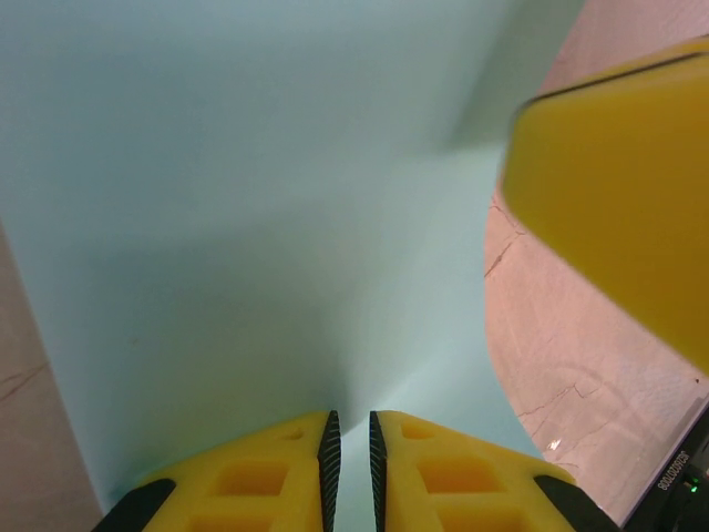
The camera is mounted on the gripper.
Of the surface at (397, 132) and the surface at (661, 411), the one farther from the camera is the surface at (661, 411).
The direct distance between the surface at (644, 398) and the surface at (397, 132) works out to 24.0 centimetres.
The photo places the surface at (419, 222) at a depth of 9.3 centimetres.
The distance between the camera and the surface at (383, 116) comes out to 8.0 centimetres.
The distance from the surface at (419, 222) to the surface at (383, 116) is 2.4 centimetres.
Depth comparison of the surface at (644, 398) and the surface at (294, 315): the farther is the surface at (644, 398).
